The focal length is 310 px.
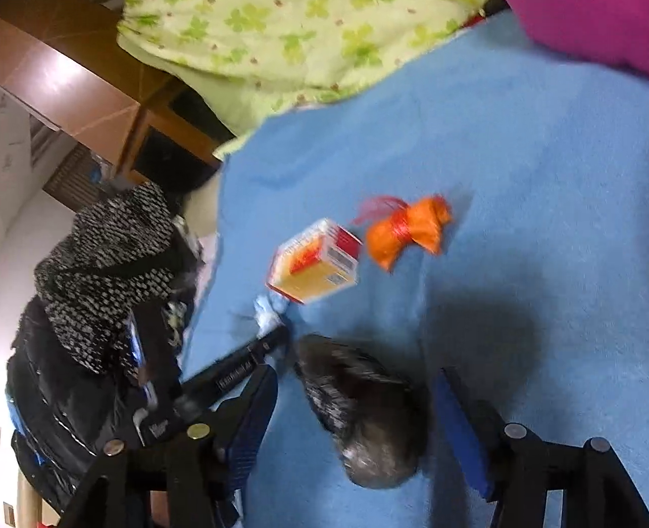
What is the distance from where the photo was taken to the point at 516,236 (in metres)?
0.177

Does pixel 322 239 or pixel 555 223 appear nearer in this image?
pixel 555 223

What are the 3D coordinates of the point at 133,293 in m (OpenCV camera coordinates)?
(-0.484, 0.063, 0.677)

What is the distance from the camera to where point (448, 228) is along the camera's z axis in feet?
0.723

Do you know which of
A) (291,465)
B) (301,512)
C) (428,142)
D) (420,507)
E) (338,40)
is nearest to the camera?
(420,507)

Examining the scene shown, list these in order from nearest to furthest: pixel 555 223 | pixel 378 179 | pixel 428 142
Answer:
pixel 555 223 → pixel 428 142 → pixel 378 179

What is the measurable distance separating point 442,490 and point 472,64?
46.8cm

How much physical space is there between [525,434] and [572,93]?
28.7cm

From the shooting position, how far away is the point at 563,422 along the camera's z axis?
0.105 m

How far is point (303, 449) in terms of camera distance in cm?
22.6

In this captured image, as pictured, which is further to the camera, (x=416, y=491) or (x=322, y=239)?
(x=322, y=239)

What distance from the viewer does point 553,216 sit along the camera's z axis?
0.532 feet

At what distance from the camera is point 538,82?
0.219 metres

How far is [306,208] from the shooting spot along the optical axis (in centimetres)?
43.9

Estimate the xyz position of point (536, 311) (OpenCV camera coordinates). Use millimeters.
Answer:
(120, 25, 146)

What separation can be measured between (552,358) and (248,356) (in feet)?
0.711

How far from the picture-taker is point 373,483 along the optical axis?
12.8 centimetres

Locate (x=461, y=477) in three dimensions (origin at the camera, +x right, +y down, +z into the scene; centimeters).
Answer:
(7.3, 11.6, 12.8)

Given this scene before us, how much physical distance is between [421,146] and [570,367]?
264mm

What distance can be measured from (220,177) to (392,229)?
0.620m

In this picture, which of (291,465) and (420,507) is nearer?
(420,507)

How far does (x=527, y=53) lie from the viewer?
10.02 inches

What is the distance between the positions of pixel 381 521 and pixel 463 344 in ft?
0.419
